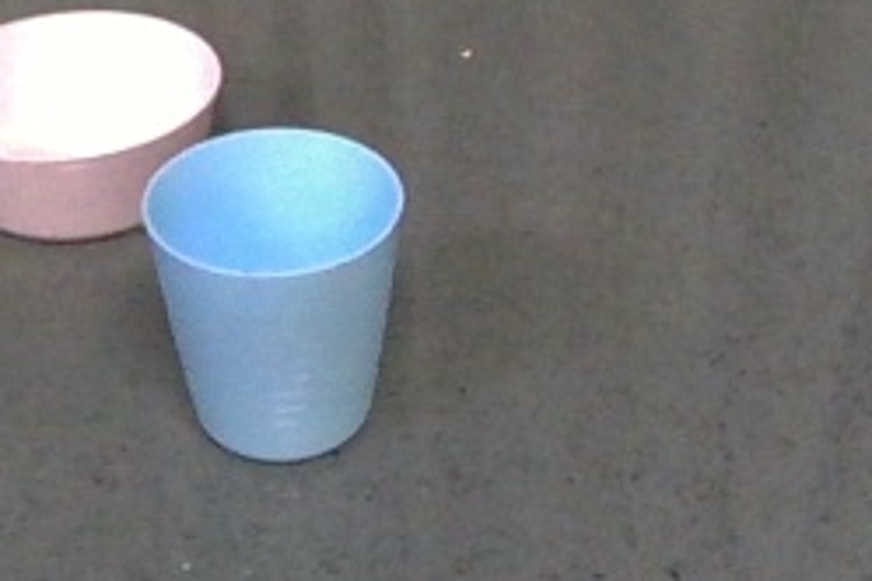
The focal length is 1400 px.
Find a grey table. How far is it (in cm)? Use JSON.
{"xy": [793, 271], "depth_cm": 51.2}
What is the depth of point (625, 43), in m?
0.666
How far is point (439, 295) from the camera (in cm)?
50.2
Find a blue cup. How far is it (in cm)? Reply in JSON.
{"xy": [274, 292], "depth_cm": 38.3}
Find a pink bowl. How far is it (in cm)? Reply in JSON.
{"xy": [64, 117], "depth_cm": 59.6}
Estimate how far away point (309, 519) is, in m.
0.411
